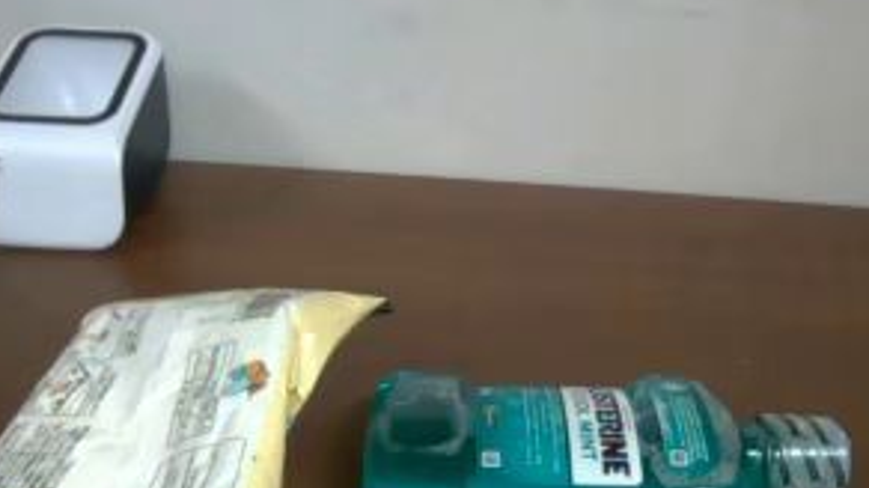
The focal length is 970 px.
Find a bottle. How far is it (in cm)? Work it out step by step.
Location: (629, 459)
Opposite edges: (364, 456), (849, 456)
Span in pixels = 849 - 364 = 485 px
True span ~ 17.5 cm
Depth = focal length * true span / span in pixels = 970 * 17.5 / 485 = 35.0 cm
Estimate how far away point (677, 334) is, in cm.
47.5
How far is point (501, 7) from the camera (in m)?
0.578
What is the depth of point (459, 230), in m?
0.565
